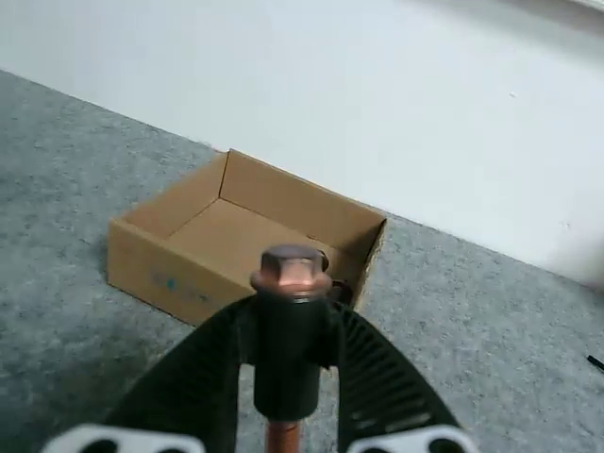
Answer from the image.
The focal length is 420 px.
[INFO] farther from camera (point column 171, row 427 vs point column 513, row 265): Point column 513, row 265.
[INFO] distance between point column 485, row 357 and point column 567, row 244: 21.2 cm.
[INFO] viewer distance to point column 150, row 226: 29.3 cm.
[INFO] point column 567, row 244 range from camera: 45.9 cm.
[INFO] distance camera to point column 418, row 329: 32.7 cm.
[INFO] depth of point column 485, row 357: 32.4 cm.
